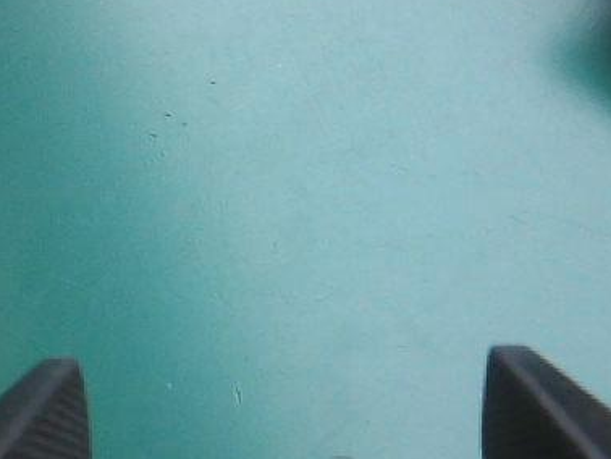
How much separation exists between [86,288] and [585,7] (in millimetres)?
296

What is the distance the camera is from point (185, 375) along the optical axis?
0.356m

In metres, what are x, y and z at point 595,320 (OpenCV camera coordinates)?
(0.128, 0.040, 0.362)

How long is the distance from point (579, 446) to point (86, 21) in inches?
15.87

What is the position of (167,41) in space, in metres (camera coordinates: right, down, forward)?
(-0.075, -0.103, 0.429)

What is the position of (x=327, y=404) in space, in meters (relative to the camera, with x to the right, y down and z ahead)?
(0.009, 0.076, 0.350)

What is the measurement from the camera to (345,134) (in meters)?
0.403

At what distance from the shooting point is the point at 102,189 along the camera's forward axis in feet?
1.294

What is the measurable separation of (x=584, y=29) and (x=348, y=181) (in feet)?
0.498

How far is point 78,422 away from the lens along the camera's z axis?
0.378 feet

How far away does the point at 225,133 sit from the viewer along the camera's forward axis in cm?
40.5

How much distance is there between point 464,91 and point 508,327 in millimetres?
125

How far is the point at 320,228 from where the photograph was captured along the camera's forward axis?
383mm

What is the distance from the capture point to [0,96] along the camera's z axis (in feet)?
1.371

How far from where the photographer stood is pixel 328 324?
0.364 m

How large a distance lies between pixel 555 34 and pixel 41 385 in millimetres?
378

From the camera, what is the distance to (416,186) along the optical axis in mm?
390

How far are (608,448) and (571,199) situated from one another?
1.028 feet
